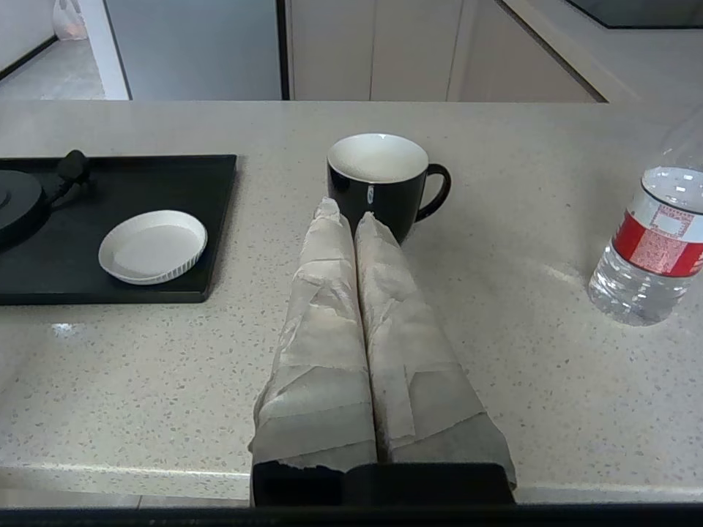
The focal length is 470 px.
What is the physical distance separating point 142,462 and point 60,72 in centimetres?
294.1

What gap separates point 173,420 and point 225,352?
67 millimetres

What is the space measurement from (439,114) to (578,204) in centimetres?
25.0

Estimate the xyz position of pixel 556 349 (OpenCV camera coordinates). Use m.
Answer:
(0.169, 0.071, 0.403)

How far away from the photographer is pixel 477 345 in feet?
1.314

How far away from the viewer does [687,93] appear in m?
0.780

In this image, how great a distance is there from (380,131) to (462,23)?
1.213 meters

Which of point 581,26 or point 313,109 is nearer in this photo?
point 313,109

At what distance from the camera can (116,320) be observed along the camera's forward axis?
391 millimetres

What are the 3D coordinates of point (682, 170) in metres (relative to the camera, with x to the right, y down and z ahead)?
(0.232, -0.065, 0.348)

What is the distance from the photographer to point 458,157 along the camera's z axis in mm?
619

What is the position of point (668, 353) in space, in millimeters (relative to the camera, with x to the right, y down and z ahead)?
(260, 75, 406)

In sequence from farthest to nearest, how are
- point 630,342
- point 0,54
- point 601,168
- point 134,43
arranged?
point 0,54 > point 134,43 > point 601,168 > point 630,342

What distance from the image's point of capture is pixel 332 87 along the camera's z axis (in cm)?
174.8

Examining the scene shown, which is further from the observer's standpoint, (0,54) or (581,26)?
(0,54)

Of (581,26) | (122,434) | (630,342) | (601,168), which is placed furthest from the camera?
(581,26)

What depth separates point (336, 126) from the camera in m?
0.665

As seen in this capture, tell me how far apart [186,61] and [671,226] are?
1.582 metres

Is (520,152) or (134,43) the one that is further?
(134,43)

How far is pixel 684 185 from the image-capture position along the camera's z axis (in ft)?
1.144

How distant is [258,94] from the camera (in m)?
1.655

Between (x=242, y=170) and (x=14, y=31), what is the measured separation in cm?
294.4

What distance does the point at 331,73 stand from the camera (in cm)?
171.4
